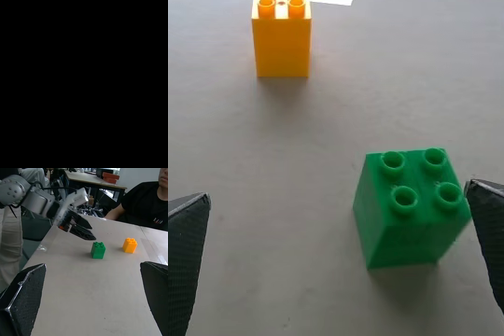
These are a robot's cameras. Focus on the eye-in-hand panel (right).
Quick one: depth of the yellow cube @ column 283, row 34? Round it.
About 18 centimeters.
Quick one: depth of the spot at column 366, row 35? Round it.
About 23 centimeters.
Quick one: depth of the green cube @ column 411, row 205? Round it.
About 11 centimeters.
Quick one: depth of the spot at column 193, row 92? Round it.
About 19 centimeters.
Quick one: depth of the spot at column 204, row 119? Round it.
About 18 centimeters.
Quick one: depth of the spot at column 277, row 126? Round it.
About 18 centimeters.
Let me check the distance from the yellow cube @ column 283, row 34 to the spot at column 277, row 126. Round it.
About 5 centimeters.
